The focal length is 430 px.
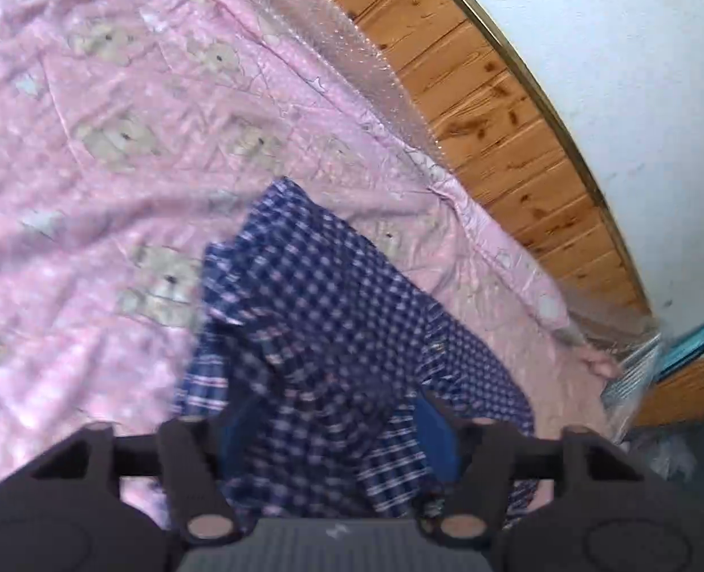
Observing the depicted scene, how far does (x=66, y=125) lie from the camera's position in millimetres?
210

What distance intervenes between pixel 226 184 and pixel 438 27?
342 millimetres

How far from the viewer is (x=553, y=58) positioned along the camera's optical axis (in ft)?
1.500

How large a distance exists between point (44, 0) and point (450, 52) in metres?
0.446

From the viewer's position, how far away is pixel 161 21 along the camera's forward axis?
0.321 meters

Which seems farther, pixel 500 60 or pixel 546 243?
pixel 546 243

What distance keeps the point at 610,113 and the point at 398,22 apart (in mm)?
339

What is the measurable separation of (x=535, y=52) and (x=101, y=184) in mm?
514

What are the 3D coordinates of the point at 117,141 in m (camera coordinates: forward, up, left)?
(0.237, 0.097, 0.153)

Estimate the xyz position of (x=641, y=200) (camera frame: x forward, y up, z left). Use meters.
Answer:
(0.624, 0.159, -0.519)

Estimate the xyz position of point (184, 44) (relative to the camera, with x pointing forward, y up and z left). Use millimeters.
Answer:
(331, 229, 154)

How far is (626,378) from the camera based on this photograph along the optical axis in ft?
2.993

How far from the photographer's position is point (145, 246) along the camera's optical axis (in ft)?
0.730

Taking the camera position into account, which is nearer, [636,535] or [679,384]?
[636,535]

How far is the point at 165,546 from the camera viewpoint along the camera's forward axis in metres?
0.050

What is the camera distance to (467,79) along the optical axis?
48.9cm

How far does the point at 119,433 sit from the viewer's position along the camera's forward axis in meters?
0.165

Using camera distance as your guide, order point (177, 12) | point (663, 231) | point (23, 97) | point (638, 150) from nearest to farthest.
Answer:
point (23, 97)
point (177, 12)
point (638, 150)
point (663, 231)

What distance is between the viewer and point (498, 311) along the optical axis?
58.7 cm

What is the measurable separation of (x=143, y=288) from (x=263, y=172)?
6.33 inches

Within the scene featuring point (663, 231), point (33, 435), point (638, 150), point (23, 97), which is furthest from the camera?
point (663, 231)

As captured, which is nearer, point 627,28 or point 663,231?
point 627,28

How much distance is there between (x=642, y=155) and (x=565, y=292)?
321mm
